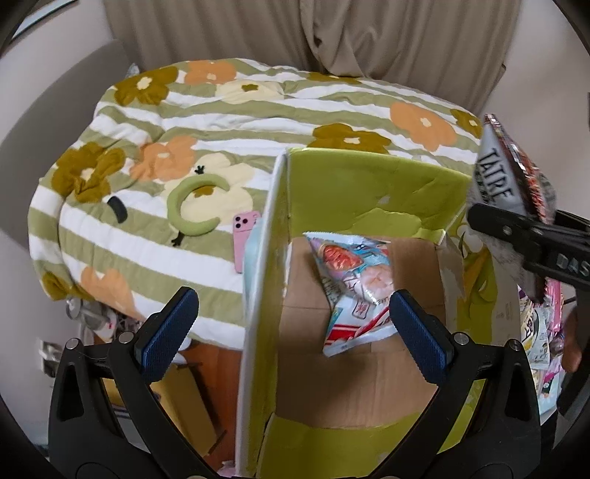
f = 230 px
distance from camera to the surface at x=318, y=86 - 77.0 cm
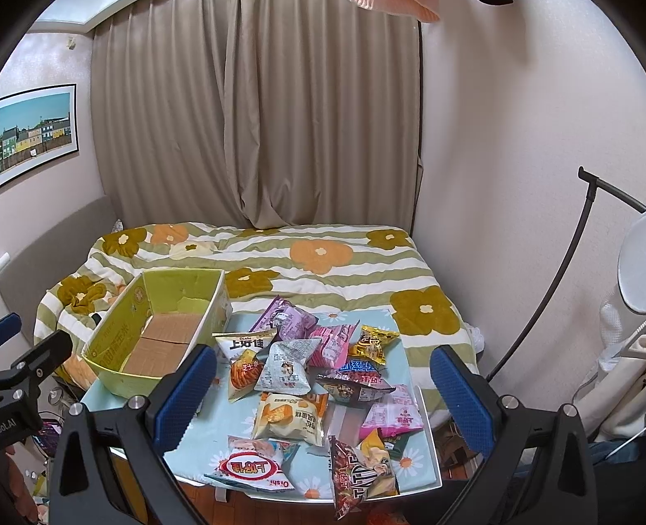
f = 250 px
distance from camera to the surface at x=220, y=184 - 130.5 cm
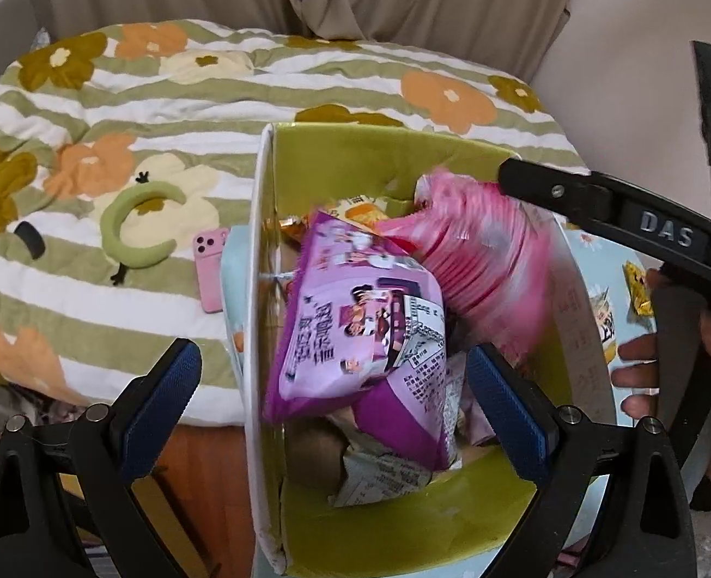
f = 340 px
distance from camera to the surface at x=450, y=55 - 105.9 cm
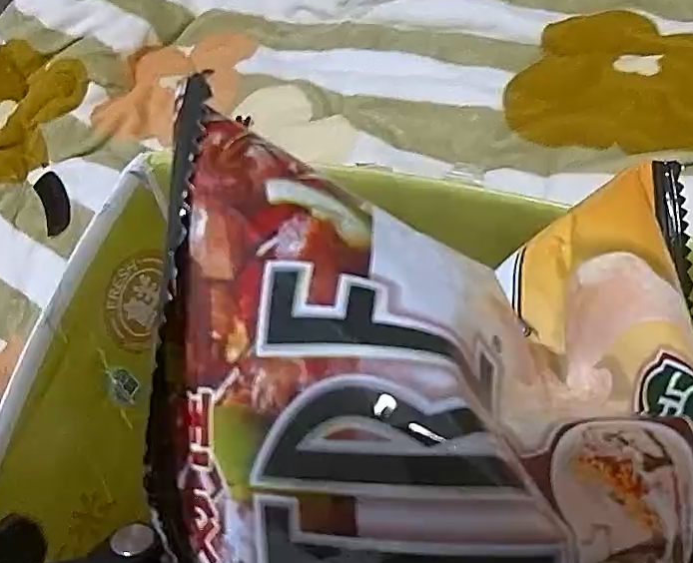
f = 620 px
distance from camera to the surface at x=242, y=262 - 8.0 cm
